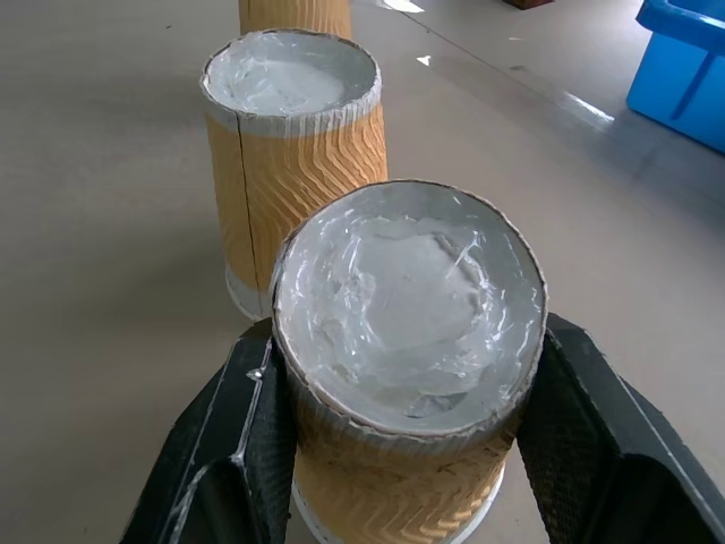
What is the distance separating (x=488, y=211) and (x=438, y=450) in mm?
49

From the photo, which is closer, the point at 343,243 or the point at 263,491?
the point at 263,491

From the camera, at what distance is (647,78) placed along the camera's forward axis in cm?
24.9

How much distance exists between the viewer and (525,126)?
0.26 meters

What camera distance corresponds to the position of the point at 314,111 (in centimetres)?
12.5

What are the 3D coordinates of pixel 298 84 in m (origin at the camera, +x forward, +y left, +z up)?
(0.132, 0.017, 0.055)

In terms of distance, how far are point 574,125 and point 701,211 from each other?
0.268 feet

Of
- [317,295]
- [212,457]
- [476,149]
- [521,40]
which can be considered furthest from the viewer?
[521,40]

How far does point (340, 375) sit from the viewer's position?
7.5 cm

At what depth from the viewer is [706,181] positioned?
0.23 m

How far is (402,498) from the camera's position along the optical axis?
0.08m

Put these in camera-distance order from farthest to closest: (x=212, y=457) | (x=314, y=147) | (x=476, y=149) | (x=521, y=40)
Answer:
(x=521, y=40) > (x=476, y=149) > (x=314, y=147) > (x=212, y=457)

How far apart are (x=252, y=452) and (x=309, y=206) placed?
82 millimetres

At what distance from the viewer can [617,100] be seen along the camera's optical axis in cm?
27.4

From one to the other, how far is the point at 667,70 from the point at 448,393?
259 mm

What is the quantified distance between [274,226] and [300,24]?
12.7 centimetres

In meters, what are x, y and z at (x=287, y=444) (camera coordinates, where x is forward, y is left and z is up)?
(0.082, 0.013, -0.032)

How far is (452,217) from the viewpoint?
9.3 centimetres

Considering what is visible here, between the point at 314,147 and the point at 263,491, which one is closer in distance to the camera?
the point at 263,491

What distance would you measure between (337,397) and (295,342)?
0.01m

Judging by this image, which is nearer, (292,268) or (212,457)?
(212,457)

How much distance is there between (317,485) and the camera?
9.4 cm

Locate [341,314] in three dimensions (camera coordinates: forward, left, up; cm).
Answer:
(8.2, 0.3, -0.8)
